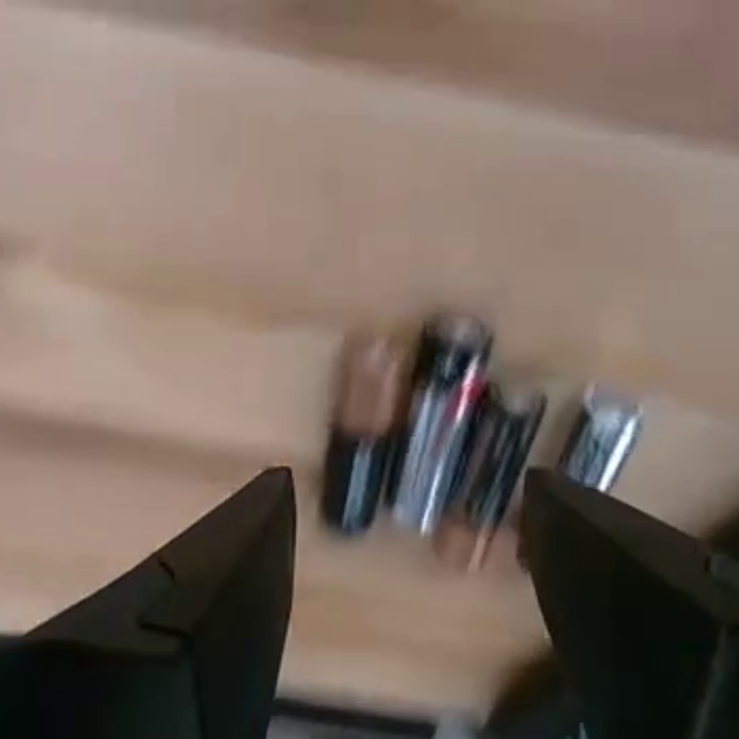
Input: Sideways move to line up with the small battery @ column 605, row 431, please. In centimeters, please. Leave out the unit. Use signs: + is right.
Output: +4.5
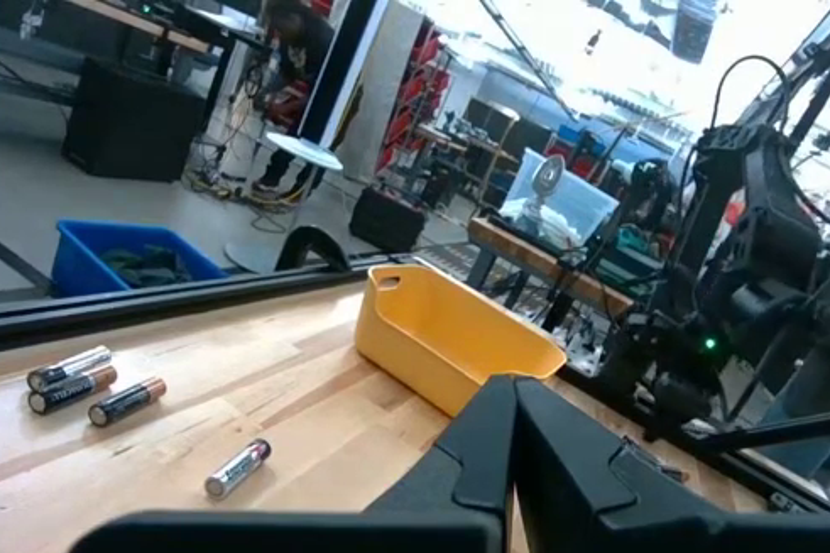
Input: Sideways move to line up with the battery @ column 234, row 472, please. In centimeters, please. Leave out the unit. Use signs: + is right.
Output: -14.7
